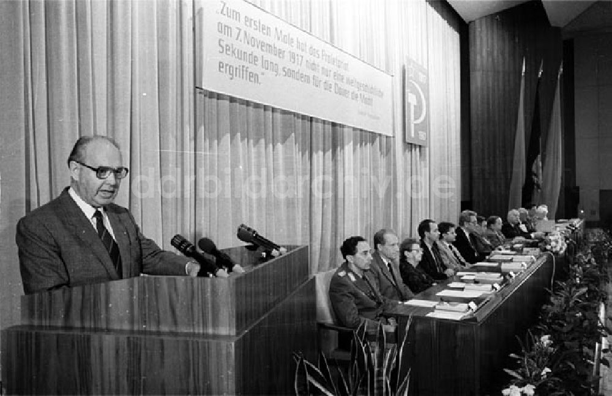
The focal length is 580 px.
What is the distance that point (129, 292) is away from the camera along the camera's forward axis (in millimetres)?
1537

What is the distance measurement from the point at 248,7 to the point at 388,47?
3354 mm

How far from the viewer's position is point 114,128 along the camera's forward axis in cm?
288

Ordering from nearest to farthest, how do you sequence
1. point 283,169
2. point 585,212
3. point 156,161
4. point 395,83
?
point 156,161 < point 283,169 < point 395,83 < point 585,212

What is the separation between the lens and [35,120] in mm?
2439

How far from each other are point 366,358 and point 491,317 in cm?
100

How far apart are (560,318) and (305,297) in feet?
6.72

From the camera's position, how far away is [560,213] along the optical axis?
412 inches

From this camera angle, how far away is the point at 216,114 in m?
3.62

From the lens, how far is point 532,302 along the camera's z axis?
4.28 meters

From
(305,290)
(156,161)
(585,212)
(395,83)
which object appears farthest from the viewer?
(585,212)

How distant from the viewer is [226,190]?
368cm

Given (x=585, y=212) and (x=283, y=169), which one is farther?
(x=585, y=212)

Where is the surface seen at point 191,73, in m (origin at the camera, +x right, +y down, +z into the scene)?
(-0.67, -0.73, 3.37)

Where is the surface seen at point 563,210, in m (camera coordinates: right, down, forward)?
(4.66, 0.23, 10.42)

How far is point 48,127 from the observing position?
8.27 feet

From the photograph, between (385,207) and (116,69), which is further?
(385,207)

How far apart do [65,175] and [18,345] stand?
1.19m

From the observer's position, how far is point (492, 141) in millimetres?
10492

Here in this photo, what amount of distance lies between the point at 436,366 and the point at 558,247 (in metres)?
3.83

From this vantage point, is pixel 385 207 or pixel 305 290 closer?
pixel 305 290

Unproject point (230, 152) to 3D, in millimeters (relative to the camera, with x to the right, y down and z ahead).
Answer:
(-493, -295, 3752)

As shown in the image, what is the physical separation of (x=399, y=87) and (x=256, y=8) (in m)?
3.75
